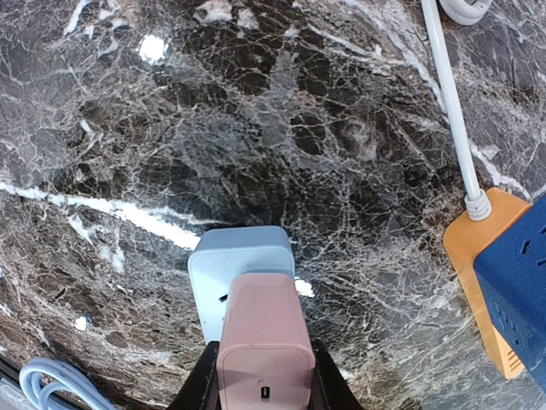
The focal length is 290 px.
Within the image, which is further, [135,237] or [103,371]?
[103,371]

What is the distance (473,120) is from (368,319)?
12.7 cm

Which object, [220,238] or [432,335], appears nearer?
[220,238]

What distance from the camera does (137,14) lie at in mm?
107

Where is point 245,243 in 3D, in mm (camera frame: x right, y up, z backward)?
(-8, -15, -117)

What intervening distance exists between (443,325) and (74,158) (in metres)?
0.247

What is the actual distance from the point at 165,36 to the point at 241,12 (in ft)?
0.117

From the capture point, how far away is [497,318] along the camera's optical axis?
0.345ft

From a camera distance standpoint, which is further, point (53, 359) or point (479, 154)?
point (53, 359)

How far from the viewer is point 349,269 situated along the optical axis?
0.482 ft

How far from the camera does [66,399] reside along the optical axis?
20.1 centimetres

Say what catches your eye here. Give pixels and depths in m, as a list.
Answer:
- pink plug [265,342]: 0.072 m
- pale blue-white power strip [240,260]: 0.113 m

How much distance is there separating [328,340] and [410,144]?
121mm

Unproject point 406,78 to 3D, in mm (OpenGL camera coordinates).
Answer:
(65, 59, -116)

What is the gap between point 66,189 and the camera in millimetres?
133

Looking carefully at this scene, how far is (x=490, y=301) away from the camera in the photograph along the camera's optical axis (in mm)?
106

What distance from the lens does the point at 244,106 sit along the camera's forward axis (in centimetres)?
12.2

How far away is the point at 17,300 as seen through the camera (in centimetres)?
16.1
